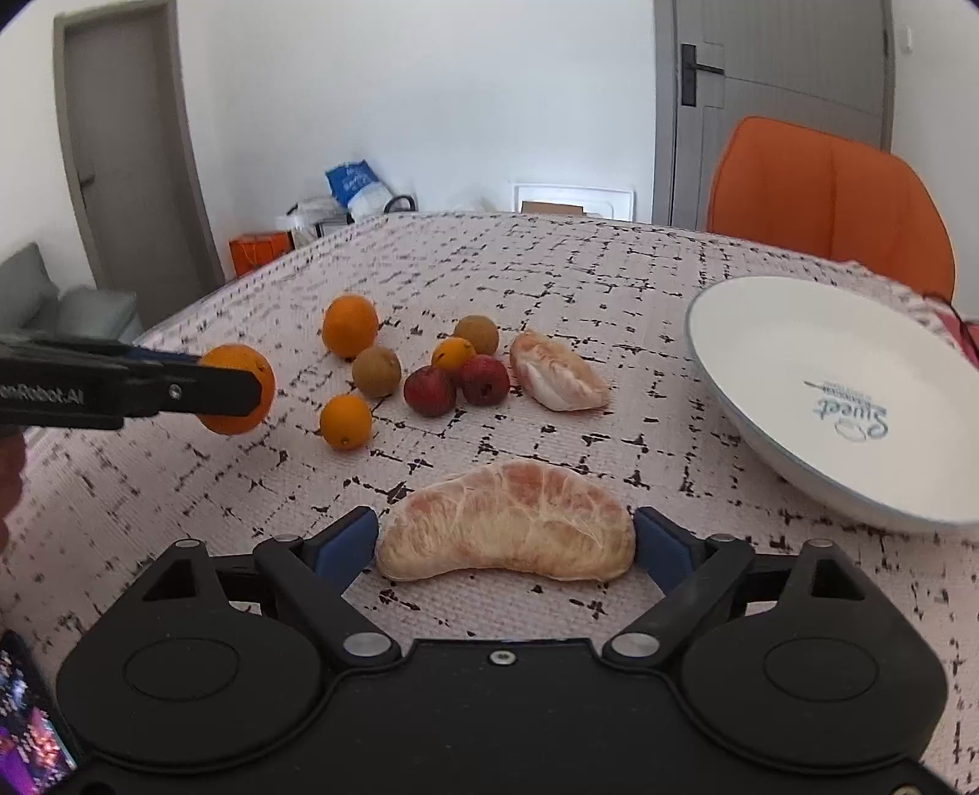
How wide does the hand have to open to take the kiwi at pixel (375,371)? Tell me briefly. I'd estimate 0.025 m.
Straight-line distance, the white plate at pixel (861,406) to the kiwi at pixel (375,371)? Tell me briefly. I'd say 0.261 m.
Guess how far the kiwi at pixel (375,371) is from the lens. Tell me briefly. 0.221 m from the camera.
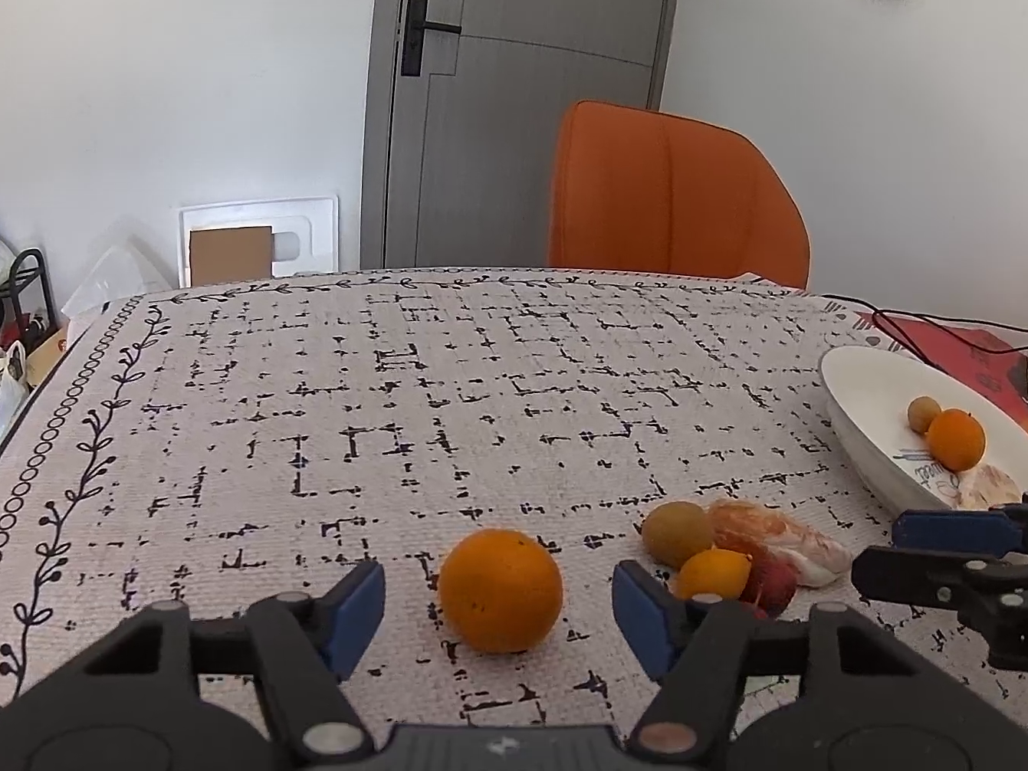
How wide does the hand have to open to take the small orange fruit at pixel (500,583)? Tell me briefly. I'd estimate 0.035 m.
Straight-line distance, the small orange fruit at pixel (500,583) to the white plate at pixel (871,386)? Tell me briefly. I'd say 0.315 m.
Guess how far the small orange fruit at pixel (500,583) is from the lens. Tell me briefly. 0.149 m from the camera.
